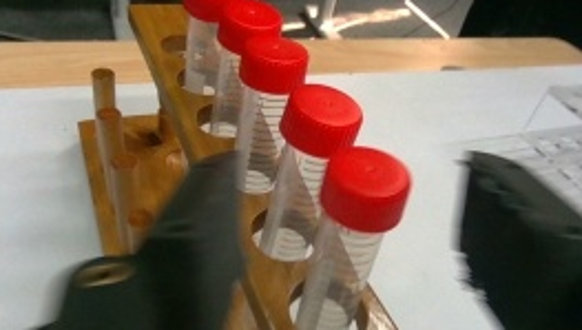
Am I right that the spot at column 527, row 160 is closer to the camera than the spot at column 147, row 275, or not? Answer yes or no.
No.
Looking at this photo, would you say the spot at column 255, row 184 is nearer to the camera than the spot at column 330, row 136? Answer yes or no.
No.
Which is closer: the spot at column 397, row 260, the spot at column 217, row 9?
The spot at column 217, row 9.
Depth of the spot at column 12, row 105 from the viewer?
30.8 centimeters.
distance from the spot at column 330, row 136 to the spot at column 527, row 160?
30.4 centimeters.
